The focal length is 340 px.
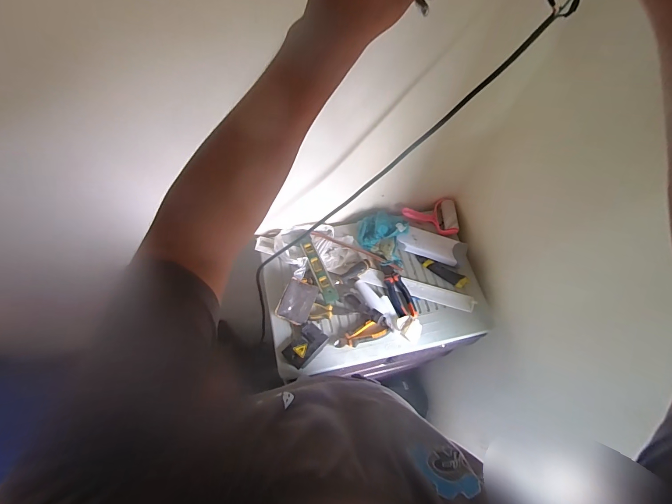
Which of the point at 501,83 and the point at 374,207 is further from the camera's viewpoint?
the point at 374,207

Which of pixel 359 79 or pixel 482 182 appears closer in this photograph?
pixel 359 79

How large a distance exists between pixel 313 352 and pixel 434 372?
88.5 cm

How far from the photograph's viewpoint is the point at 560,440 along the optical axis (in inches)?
39.90

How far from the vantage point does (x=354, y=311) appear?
898 mm

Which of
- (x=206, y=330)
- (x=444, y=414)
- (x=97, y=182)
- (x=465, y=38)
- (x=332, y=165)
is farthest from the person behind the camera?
(x=444, y=414)

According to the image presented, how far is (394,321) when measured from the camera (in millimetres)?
876

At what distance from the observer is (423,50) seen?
0.62 m

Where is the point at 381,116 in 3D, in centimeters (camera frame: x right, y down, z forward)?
(9.7, -28.7, 71.5)

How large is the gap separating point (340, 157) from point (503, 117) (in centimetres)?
37.8

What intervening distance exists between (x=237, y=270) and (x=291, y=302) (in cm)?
62.9

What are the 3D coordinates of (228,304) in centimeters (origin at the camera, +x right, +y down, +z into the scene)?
(-45.5, 22.4, 143.0)

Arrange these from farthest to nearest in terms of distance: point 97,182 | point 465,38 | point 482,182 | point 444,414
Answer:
point 444,414
point 97,182
point 482,182
point 465,38

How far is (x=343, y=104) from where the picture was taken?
711 mm

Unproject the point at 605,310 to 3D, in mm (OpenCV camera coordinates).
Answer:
(687, 151, 862)

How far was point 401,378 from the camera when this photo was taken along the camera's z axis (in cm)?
151.1

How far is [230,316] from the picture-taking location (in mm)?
1449

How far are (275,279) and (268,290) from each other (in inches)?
1.47

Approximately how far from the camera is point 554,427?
1035 mm

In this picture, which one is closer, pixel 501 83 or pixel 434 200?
pixel 501 83

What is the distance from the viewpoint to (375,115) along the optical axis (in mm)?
717

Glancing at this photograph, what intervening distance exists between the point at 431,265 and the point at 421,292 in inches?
3.19

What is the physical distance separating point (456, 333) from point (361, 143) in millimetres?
550
